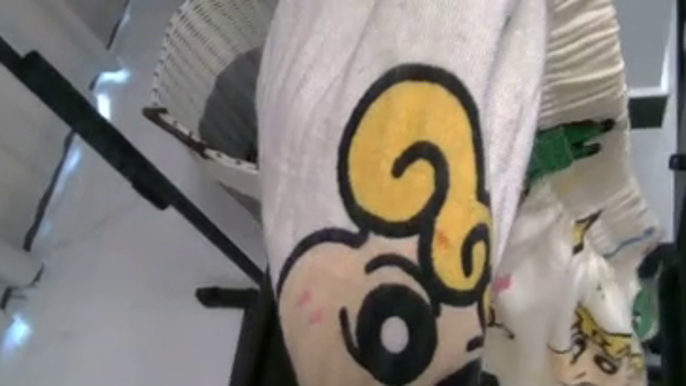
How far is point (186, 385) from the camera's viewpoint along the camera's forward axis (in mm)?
1211

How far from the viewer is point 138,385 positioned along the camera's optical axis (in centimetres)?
124.4

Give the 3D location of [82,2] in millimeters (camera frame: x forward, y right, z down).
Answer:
(1775, -765, -558)

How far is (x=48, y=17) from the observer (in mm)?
1607

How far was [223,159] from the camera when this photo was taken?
886 mm

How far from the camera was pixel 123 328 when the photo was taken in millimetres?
1331

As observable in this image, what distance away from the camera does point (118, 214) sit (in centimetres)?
151.6

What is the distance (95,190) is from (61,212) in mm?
113

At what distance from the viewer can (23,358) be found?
4.500 feet

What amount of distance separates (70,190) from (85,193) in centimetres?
6.2

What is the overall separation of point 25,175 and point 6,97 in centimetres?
20.2

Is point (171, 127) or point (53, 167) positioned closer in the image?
point (171, 127)

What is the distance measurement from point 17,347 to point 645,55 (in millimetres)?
1441

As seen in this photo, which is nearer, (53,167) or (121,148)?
(121,148)

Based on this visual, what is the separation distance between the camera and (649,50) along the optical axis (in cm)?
105.7

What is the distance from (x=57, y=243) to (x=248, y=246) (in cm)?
56.7

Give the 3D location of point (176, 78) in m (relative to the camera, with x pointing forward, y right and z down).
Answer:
(1.086, -0.296, -0.203)

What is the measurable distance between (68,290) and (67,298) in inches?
0.86

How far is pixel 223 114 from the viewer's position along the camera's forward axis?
3.961 ft

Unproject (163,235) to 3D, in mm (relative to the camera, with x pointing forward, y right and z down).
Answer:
(1435, -429, 102)
